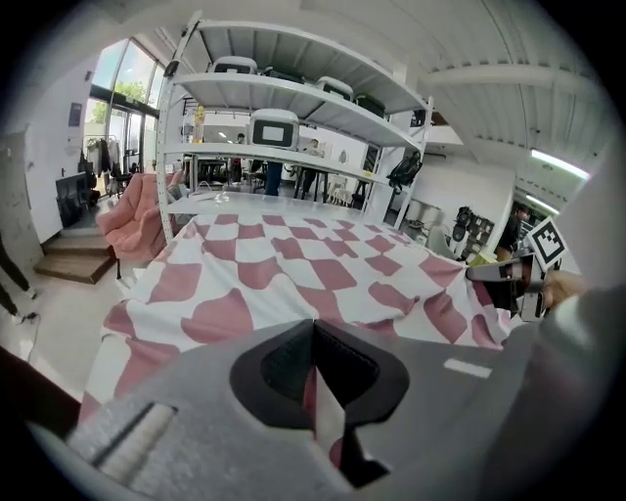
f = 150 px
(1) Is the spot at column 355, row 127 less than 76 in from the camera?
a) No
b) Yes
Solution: b
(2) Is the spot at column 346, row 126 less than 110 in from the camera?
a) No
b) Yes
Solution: b
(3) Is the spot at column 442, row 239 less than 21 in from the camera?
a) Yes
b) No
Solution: b
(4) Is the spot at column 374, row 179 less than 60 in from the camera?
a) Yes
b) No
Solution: a
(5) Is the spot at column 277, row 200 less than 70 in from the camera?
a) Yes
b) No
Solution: a
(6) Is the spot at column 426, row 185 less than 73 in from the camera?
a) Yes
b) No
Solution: b
